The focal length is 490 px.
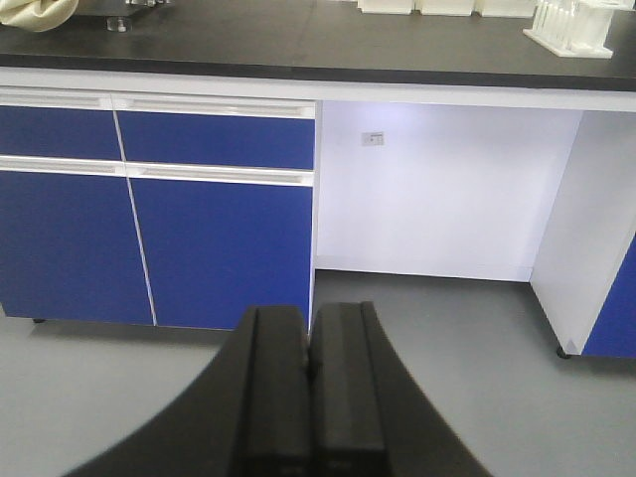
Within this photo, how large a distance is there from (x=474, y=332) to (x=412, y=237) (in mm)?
312

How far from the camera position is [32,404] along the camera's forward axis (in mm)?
1103

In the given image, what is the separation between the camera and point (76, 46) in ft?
3.067

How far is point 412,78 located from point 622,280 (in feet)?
2.060

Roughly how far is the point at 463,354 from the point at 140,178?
87.7cm

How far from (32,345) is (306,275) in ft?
2.408

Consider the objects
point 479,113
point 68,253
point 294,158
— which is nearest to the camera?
point 294,158

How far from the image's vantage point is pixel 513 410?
1098 mm

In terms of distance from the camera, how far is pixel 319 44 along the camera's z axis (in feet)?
3.307

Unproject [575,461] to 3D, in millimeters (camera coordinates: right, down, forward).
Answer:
(547, 499, 1003)

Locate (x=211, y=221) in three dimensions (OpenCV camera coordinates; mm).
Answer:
(-209, 9, 1060)

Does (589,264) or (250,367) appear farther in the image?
(589,264)

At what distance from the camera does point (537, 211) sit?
1.355 m

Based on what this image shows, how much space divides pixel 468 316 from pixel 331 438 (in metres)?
1.366

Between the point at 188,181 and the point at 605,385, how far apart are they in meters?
1.070

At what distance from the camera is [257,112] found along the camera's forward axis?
36.59 inches

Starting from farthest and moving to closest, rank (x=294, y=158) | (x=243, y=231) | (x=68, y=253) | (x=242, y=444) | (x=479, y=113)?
1. (x=479, y=113)
2. (x=68, y=253)
3. (x=243, y=231)
4. (x=294, y=158)
5. (x=242, y=444)

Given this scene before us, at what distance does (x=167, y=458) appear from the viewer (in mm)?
64

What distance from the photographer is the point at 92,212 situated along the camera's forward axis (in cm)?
107.0

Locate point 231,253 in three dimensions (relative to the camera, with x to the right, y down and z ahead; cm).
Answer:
(-17.2, 8.3, 110.1)

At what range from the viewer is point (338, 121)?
50.23 inches

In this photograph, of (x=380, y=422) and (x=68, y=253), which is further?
(x=68, y=253)

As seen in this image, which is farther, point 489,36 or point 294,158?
point 489,36
